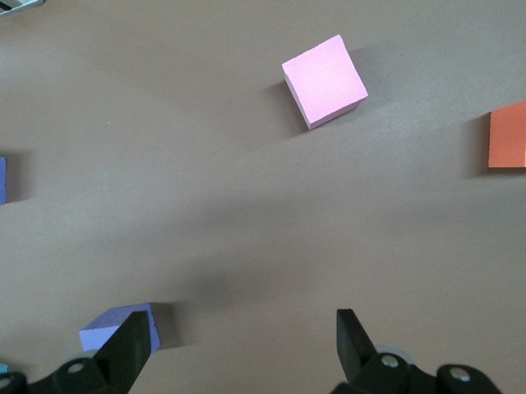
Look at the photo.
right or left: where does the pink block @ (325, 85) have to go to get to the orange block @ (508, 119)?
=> right
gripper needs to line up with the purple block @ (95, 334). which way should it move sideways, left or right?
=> left
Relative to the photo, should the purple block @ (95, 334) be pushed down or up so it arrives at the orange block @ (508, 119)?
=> up
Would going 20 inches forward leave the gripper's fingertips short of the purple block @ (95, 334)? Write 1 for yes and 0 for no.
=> 0
